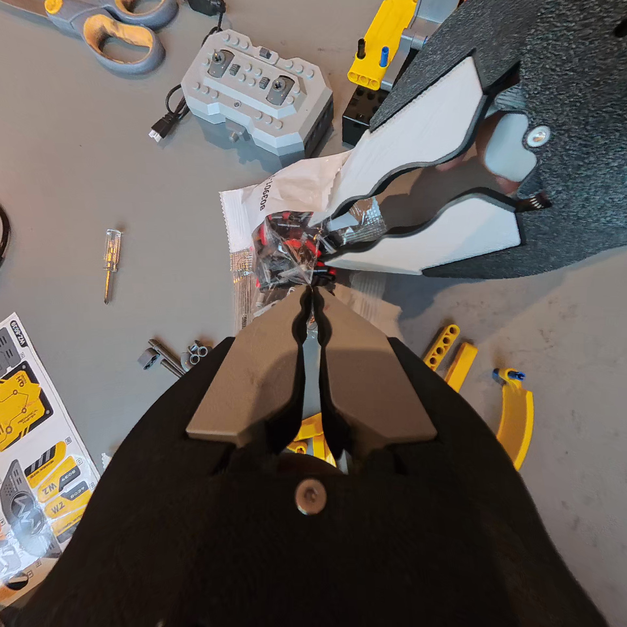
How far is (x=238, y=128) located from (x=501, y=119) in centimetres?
16.0

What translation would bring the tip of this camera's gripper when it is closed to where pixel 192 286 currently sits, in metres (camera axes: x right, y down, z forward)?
(-0.094, -0.006, 0.053)

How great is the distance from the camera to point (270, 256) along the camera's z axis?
16.3 centimetres

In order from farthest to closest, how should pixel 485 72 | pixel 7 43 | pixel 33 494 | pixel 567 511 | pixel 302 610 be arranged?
1. pixel 7 43
2. pixel 33 494
3. pixel 567 511
4. pixel 485 72
5. pixel 302 610

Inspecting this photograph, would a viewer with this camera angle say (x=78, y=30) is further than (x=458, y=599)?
Yes

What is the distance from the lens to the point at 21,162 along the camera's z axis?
0.235 metres

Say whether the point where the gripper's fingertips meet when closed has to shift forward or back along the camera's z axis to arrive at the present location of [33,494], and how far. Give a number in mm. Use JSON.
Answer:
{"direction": "forward", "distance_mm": 49}

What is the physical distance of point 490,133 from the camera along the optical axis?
4.42 inches

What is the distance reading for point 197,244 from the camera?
0.684 feet

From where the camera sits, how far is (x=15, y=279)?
0.732 feet

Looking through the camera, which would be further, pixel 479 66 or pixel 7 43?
pixel 7 43

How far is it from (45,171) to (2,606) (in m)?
0.342

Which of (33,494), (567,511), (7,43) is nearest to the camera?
(567,511)

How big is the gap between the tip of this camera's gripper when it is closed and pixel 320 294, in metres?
0.031

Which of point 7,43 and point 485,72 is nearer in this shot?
point 485,72

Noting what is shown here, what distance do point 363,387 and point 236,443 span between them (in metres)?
0.037

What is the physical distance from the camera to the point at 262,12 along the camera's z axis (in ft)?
0.729

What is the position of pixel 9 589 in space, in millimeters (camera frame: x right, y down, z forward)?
(-226, 206, 196)

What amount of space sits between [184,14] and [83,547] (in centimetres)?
36.3

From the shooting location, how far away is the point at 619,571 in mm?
155

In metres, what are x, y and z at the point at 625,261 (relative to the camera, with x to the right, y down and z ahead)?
(0.204, -0.034, 0.172)

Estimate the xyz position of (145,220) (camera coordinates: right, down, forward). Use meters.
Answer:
(-0.137, -0.076, 0.215)

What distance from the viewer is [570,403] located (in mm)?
168

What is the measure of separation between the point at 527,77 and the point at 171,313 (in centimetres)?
22.7

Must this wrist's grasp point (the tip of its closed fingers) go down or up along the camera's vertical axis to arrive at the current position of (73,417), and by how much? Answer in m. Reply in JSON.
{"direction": "down", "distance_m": 0.096}

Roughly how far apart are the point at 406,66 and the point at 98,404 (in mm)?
328

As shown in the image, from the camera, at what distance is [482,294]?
18.1cm
